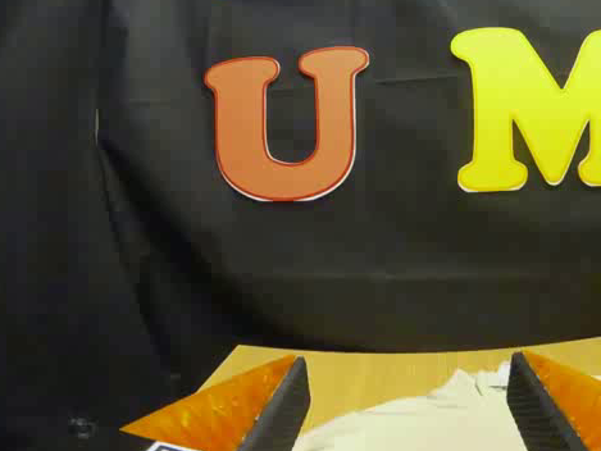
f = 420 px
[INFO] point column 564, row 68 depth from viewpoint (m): 0.489
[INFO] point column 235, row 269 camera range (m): 0.759
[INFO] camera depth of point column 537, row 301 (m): 0.592
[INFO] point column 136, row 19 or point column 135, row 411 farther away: point column 135, row 411
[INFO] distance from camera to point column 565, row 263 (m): 0.560
